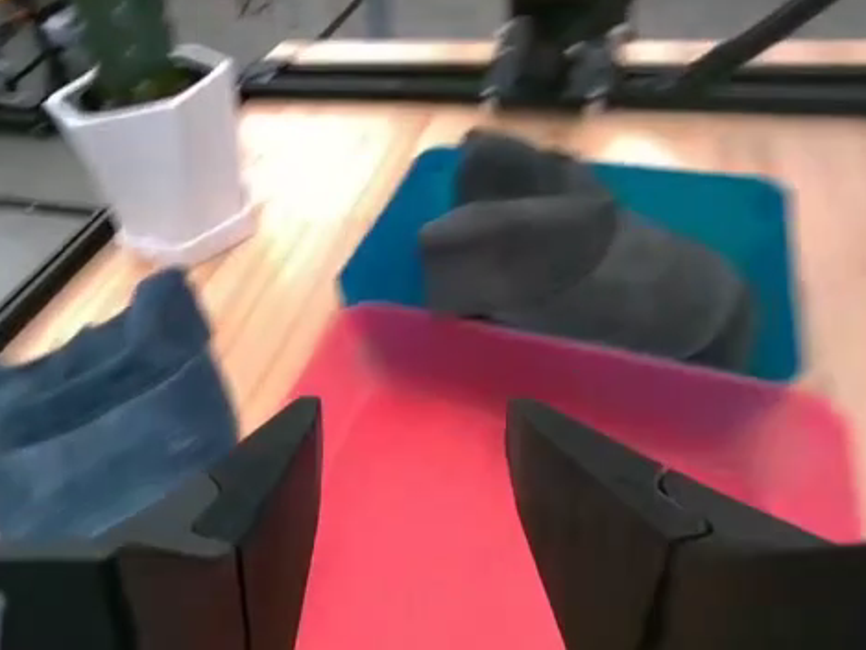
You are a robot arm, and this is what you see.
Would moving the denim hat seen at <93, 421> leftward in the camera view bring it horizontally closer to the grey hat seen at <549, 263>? no
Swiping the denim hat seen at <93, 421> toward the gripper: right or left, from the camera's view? right
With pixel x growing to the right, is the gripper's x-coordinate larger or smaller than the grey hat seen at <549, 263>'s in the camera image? smaller
